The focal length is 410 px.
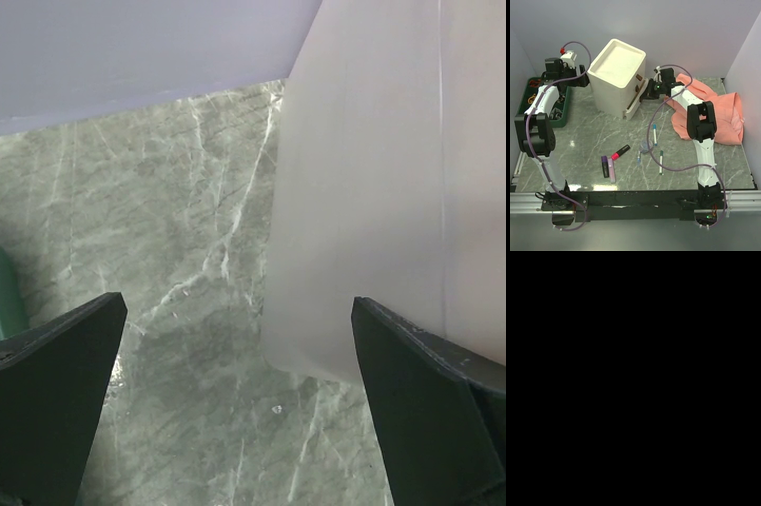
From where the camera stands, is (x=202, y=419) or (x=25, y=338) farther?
(x=202, y=419)

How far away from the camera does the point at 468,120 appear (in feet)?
0.374

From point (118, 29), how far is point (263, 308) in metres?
0.227

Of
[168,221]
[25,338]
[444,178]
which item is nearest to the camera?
[25,338]

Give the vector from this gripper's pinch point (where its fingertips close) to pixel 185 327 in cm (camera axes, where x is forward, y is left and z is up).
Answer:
(17.0, 4.7, -3.9)

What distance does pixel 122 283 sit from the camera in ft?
1.042

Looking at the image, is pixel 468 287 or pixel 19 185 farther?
pixel 19 185

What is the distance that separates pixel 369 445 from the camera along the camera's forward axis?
327mm

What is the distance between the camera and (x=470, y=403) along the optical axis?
0.069 metres

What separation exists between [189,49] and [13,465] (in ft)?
1.016

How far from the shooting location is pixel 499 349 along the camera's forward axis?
0.320 feet

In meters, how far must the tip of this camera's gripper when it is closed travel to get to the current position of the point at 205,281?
0.184

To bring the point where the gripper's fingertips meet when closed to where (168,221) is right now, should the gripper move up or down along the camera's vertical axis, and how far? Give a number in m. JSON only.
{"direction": "up", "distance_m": 0.045}

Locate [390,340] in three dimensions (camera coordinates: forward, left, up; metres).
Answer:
(0.109, -0.036, -0.023)

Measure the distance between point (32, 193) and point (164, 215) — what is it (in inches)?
4.02

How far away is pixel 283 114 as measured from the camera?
35.9 centimetres

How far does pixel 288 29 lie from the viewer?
334 millimetres

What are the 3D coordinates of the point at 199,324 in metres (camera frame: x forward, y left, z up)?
(0.322, 0.041, -0.056)

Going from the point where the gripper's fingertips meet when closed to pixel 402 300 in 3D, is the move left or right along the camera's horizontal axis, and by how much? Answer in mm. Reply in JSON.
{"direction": "right", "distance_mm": 55}

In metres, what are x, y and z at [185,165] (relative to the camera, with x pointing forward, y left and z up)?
(0.349, 0.056, 0.074)

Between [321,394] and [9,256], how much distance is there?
0.263 m

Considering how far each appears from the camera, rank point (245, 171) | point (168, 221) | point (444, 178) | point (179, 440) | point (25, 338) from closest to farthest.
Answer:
1. point (25, 338)
2. point (444, 178)
3. point (179, 440)
4. point (168, 221)
5. point (245, 171)

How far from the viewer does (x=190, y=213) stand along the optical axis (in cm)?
34.1

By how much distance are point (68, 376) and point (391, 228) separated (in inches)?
4.49

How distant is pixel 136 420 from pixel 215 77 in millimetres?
287

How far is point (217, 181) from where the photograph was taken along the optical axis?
35.1cm

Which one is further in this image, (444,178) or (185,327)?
(185,327)
